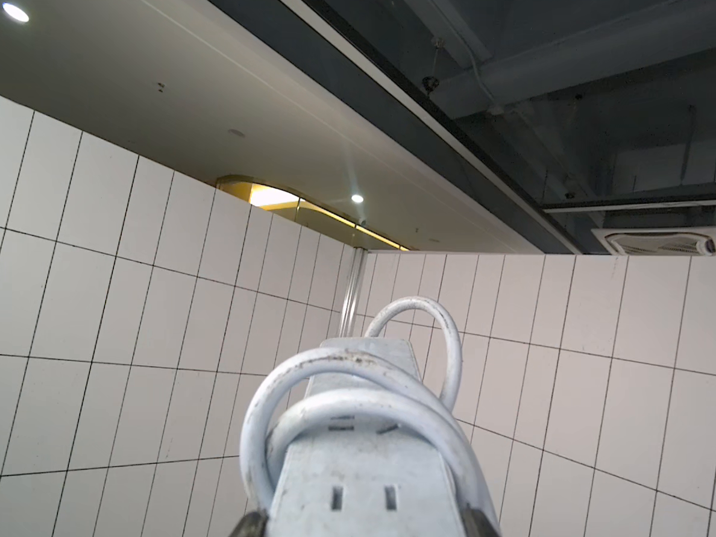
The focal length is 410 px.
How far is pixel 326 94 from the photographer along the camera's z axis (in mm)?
2577

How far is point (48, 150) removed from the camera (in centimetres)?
62.6

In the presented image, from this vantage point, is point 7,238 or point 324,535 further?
point 7,238

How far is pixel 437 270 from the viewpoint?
0.904 metres

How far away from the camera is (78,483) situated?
2.148 ft

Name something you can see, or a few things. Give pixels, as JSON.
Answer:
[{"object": "cord", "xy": [331, 406]}]

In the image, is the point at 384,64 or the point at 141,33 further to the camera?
the point at 141,33

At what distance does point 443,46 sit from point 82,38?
2115 mm

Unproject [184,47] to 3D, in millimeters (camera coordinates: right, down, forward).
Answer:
(-978, -1143, 2401)

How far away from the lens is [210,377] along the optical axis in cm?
80.9

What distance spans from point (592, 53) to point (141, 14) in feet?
7.616

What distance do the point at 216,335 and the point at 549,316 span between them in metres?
0.638

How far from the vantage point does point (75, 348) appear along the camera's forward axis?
0.651m

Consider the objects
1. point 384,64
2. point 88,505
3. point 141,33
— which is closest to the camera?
point 88,505

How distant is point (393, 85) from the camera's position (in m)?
2.231

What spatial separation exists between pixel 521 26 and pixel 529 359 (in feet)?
7.682

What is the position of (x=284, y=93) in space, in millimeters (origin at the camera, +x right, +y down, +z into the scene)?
(-456, -1001, 2632)

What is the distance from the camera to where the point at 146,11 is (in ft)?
7.188
